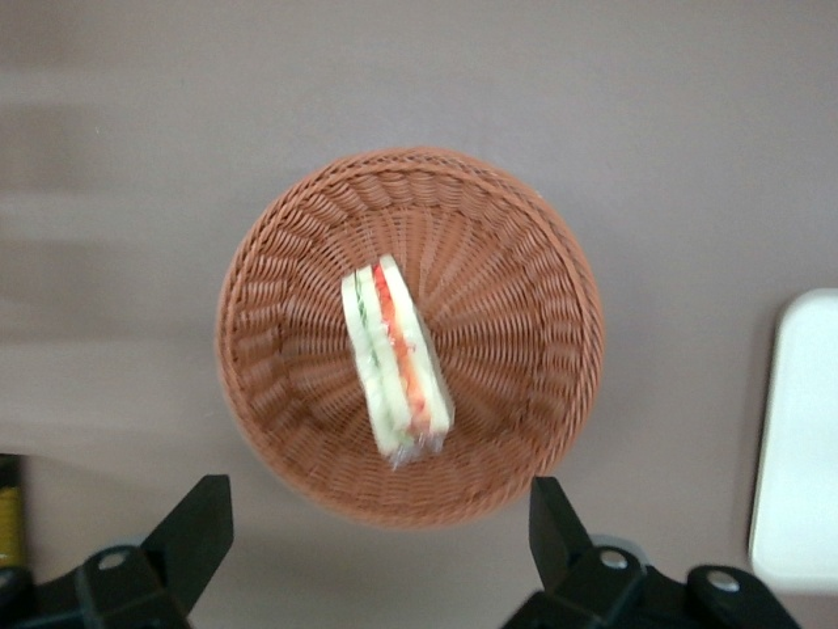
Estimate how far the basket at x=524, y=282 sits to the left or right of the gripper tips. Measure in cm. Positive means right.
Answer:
9.7
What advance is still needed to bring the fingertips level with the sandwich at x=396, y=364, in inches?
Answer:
7.0
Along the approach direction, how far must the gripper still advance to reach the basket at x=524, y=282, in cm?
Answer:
26.3
